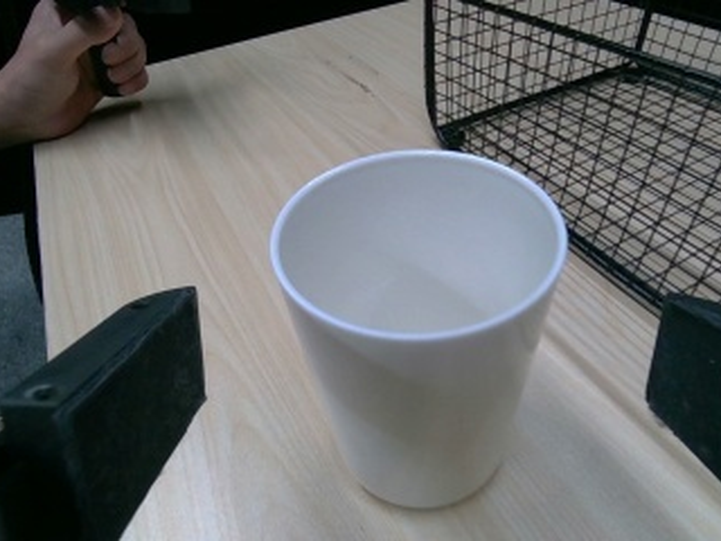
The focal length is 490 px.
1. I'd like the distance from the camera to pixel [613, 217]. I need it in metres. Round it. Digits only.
0.27
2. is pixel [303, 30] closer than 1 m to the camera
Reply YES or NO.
YES
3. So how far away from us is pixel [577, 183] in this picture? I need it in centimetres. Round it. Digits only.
30
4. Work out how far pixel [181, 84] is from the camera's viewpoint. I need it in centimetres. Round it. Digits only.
46
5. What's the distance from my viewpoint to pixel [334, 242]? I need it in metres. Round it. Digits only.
0.15
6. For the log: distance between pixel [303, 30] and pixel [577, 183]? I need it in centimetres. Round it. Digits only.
38
